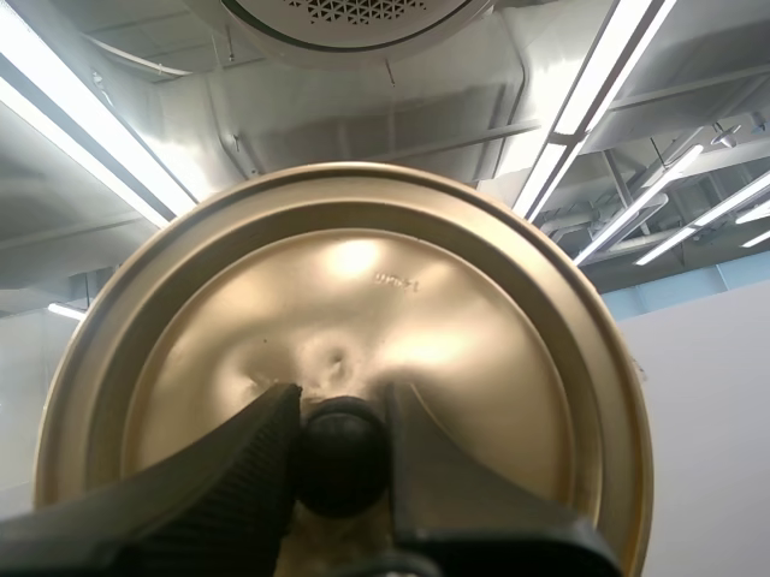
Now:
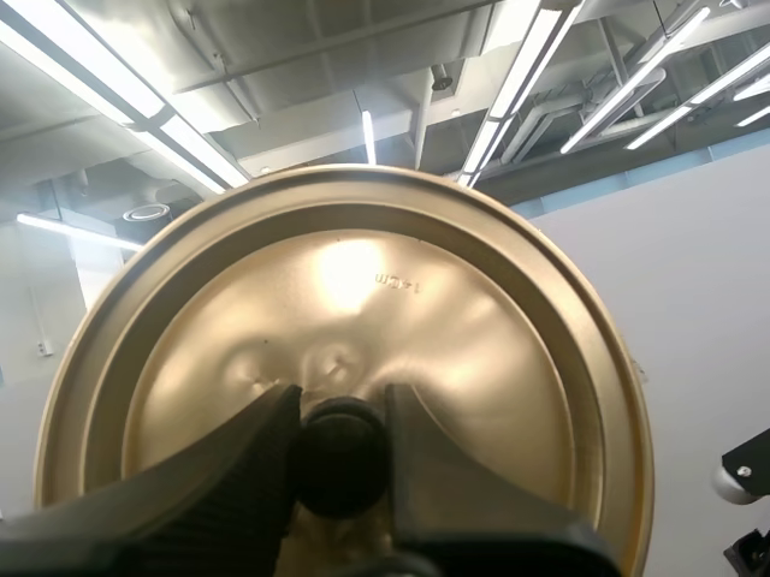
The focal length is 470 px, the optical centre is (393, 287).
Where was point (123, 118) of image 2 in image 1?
[161, 220]
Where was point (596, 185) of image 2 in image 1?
[607, 298]
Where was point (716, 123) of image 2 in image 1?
[721, 243]
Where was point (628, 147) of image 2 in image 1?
[637, 262]
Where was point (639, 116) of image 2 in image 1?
[646, 234]
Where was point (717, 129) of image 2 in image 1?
[723, 249]
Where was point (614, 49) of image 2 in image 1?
[617, 175]
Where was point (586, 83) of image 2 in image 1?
[593, 203]
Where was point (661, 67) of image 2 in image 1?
[663, 192]
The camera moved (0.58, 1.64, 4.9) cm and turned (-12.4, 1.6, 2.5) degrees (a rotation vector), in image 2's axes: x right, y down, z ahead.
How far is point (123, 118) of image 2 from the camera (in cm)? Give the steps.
Match in image 1: (161, 220)
Lens distortion: small
With the camera's turn undone = (161, 220) rotated by (12.4, -1.6, -2.5) degrees = (126, 121)
Parallax in x = 126 - 123 = 3 px, too small to triangulate
Depth: about 204.4 cm
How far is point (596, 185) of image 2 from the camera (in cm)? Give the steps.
Match in image 1: (607, 298)
Lens distortion: small
With the camera's turn undone = (607, 298) rotated by (12.4, -1.6, -2.5) degrees = (594, 186)
Parallax in x = 594 - 596 = -2 px, too small to triangulate
Depth: about 521.3 cm
